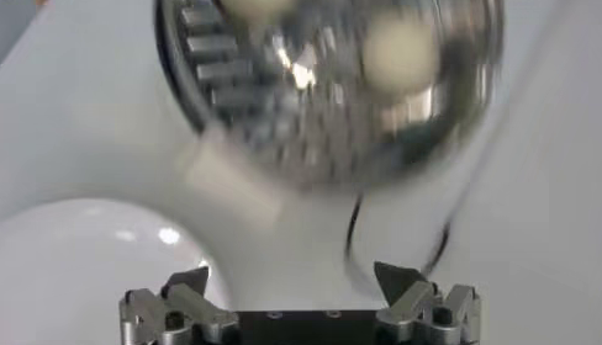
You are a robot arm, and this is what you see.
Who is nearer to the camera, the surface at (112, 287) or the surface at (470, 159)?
the surface at (112, 287)
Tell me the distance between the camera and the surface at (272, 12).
34.6 cm
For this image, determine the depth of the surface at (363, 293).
56.8 cm
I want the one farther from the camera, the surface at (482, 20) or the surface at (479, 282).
the surface at (479, 282)
